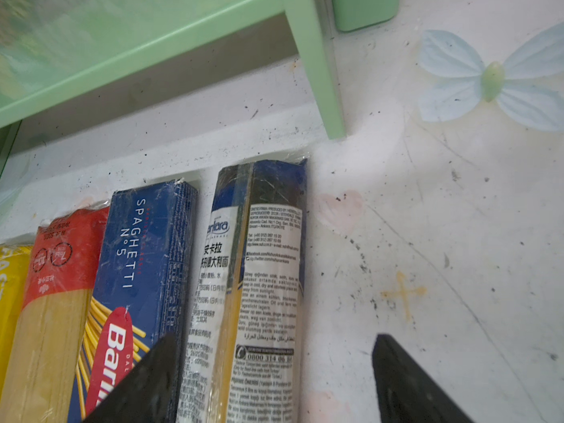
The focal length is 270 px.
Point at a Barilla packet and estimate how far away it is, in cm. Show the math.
Pixel: (138, 296)
Endpoints: (92, 296), (185, 311)
Span in the image = sqrt((185 - 92)**2 + (311 - 296)**2) = 94 px
Real span ~ 7.5 cm
Distance from the camera = focal length * real span / span in the image = 270 * 7.5 / 94 = 21.5 cm
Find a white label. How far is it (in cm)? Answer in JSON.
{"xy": [216, 252], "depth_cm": 19.0}
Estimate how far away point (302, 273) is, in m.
0.18
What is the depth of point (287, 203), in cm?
18.8
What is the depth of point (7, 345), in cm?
24.6
